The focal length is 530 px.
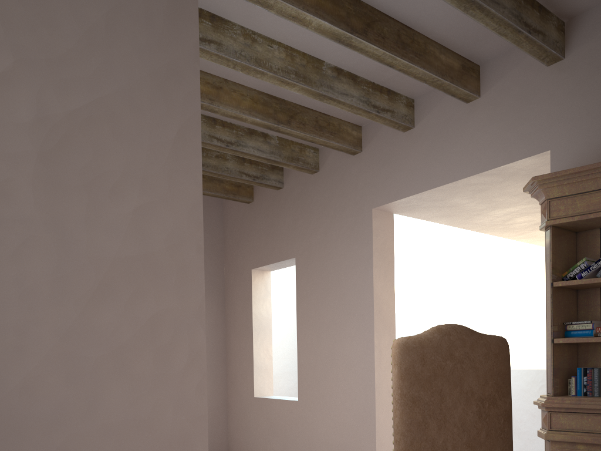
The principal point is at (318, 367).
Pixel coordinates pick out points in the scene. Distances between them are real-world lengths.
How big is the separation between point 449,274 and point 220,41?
4.90 meters

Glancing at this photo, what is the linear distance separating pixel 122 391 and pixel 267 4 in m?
2.37

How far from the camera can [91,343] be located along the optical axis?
71cm

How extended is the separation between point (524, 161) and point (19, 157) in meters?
3.09

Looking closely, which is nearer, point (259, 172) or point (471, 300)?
point (259, 172)

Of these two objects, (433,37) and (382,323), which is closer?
(433,37)

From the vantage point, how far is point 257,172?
4810 millimetres

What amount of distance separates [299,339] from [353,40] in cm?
261

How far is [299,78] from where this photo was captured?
3.11 meters

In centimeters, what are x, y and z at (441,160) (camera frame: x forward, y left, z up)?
(356, -82, 139)

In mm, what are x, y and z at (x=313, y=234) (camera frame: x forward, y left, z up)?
(4665, 47, 1167)

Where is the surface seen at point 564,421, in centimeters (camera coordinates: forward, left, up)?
(263, -122, -27)

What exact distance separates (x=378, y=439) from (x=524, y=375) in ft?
9.75

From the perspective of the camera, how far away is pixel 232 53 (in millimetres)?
2832

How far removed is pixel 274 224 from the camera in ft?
16.8

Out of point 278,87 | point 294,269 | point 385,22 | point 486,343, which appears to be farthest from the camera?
point 294,269

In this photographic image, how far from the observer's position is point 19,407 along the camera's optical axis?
66 cm

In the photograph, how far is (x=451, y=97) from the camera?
3.49 meters

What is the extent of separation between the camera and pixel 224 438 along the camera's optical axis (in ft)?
19.5

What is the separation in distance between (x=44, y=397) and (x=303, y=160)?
4.19 m

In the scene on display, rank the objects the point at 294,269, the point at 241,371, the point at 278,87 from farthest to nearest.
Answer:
the point at 294,269 > the point at 241,371 > the point at 278,87

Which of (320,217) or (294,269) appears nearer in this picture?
(320,217)

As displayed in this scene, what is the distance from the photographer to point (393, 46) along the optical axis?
283 centimetres
